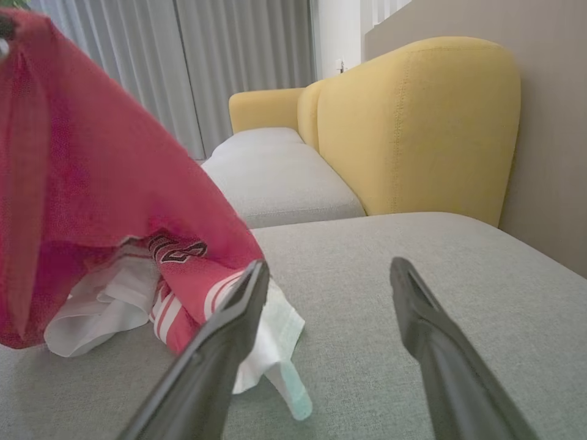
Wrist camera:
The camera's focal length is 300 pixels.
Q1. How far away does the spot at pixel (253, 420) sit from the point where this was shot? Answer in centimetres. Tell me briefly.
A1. The distance between the lens and the spot at pixel (253, 420) is 20.3 centimetres.

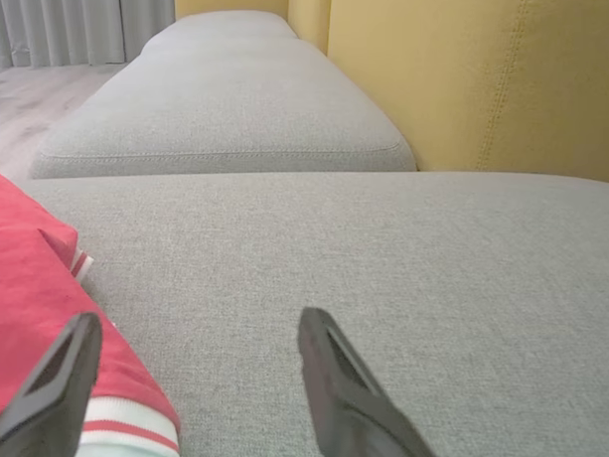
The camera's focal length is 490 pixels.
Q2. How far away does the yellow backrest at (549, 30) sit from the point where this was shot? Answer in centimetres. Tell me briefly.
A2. The distance between the lens and the yellow backrest at (549, 30) is 60.3 centimetres.

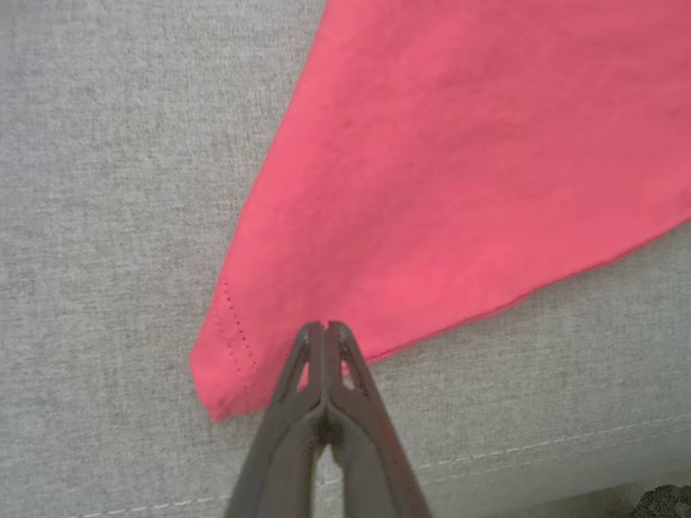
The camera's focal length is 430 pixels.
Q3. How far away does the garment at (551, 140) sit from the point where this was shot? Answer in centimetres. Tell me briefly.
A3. The distance between the lens and the garment at (551, 140) is 16.5 centimetres.

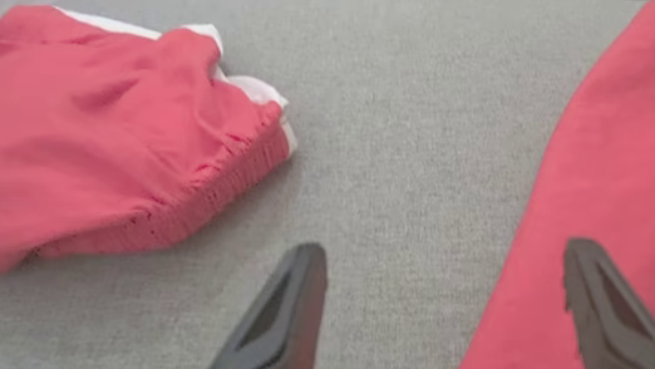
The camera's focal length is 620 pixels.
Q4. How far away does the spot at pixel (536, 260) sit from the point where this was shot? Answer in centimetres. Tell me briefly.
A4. The distance between the lens and the spot at pixel (536, 260) is 20.5 centimetres.

